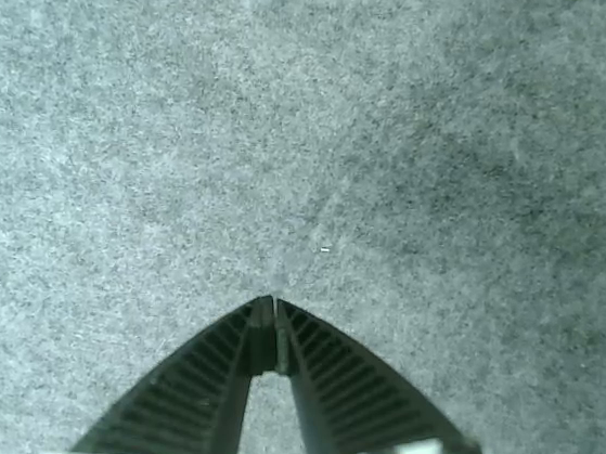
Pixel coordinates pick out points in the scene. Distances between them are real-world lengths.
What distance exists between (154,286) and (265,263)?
1.77 inches

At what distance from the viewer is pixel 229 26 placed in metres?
0.18

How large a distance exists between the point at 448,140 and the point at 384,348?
0.09 metres

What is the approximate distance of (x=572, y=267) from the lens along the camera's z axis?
0.19 metres

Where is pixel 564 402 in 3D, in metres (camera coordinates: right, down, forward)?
(0.106, 0.071, 0.199)

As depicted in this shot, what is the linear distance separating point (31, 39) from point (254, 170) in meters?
0.09

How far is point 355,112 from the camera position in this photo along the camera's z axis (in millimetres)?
182

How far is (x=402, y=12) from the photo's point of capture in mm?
175

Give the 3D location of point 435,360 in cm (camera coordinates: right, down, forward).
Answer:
(5.3, 5.4, 19.8)

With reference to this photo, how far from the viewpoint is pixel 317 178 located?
0.19 metres

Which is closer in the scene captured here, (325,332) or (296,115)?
(325,332)

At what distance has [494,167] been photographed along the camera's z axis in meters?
0.18

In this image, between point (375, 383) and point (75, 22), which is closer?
point (375, 383)

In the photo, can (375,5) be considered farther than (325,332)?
Yes

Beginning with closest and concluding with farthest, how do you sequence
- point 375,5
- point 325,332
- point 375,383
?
point 375,383 → point 325,332 → point 375,5

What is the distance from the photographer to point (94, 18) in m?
0.18

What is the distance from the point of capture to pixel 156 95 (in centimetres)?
18.3

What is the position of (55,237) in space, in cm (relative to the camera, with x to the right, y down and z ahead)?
(-9.7, 0.4, 19.2)

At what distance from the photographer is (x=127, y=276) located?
194 mm

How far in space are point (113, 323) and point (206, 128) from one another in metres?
0.09

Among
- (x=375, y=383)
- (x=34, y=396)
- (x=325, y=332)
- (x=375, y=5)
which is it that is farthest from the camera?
(x=34, y=396)

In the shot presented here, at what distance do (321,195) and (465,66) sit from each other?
2.75 inches
